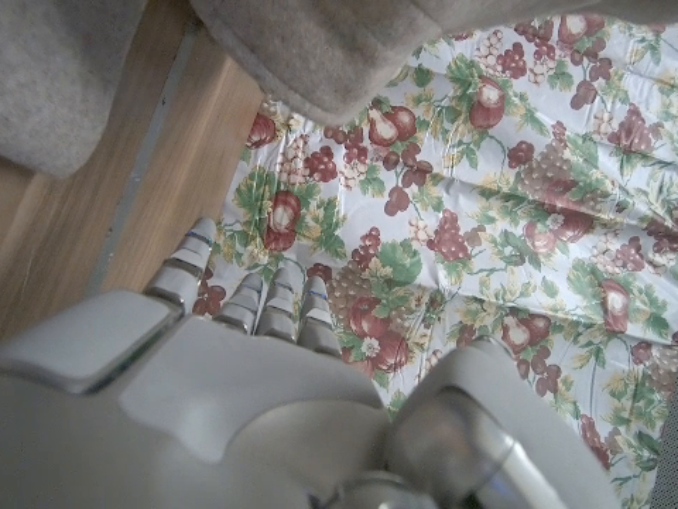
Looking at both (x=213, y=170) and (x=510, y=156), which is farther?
(x=510, y=156)

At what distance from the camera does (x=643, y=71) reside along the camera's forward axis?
0.63 m

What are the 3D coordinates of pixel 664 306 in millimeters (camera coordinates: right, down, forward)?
(607, 90, 593)

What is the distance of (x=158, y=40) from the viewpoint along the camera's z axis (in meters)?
0.23

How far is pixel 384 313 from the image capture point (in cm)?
54.9

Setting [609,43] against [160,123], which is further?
[609,43]

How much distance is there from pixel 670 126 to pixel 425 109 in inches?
19.25

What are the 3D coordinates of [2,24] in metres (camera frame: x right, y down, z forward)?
(-0.138, -0.087, 0.130)

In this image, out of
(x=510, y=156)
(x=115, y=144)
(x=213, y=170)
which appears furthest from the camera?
(x=510, y=156)

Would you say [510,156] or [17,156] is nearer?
[17,156]

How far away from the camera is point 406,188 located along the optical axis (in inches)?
22.53

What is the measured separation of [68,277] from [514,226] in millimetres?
653

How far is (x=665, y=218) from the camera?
1.996 feet

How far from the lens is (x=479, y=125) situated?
572 millimetres

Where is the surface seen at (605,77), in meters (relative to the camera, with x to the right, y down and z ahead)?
(0.509, -0.313, 0.620)

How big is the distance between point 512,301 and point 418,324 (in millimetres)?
166

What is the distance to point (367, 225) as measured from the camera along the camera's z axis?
1.767ft

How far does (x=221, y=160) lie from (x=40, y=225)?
281mm

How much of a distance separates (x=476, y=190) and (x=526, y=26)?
0.30 metres

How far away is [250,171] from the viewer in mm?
523

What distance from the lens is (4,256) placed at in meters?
0.17

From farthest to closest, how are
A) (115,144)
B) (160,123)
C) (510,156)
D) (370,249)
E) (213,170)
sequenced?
(510,156), (370,249), (213,170), (160,123), (115,144)

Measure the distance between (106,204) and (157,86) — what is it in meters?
0.09
